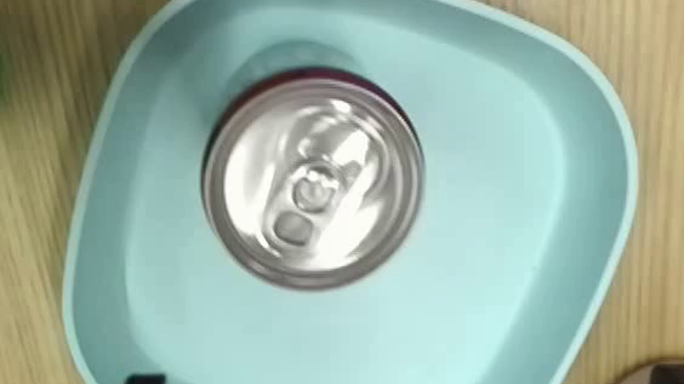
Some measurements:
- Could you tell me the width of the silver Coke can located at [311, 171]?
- 5.4 centimeters
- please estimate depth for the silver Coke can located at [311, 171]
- 21.8 centimeters
